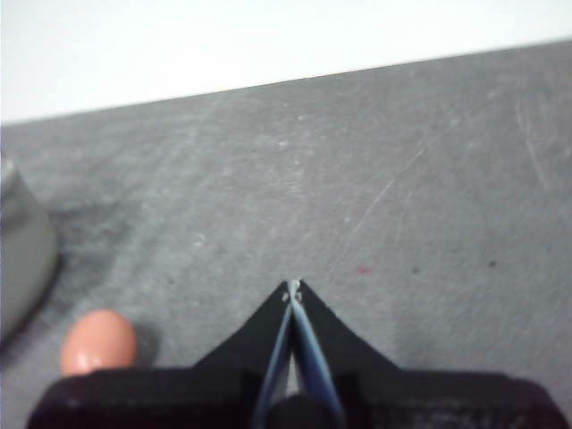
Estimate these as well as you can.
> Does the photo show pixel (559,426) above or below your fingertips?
below
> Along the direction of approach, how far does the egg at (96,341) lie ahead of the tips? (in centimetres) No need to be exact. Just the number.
7
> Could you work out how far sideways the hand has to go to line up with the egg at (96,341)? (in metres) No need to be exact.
0.11 to the left
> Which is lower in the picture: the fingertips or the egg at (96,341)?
the egg at (96,341)
